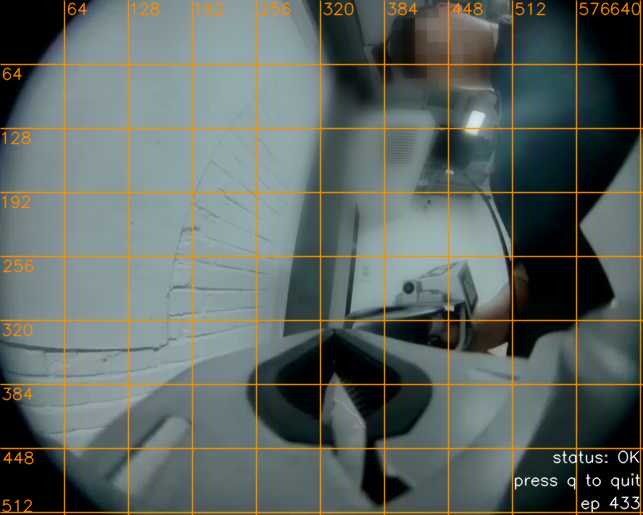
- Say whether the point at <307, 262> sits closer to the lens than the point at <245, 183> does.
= No.
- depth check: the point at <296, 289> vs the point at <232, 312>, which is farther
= point at <296, 289>
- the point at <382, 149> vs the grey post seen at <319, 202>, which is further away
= point at <382, 149>
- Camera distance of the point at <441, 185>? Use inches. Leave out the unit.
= 125.2
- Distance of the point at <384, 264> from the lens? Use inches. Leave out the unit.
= 131.2
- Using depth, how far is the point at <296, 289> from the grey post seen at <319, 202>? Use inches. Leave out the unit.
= 16.9
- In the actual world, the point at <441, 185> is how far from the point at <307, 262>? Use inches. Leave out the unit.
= 173.8
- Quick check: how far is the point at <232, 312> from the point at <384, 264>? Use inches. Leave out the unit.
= 131.9
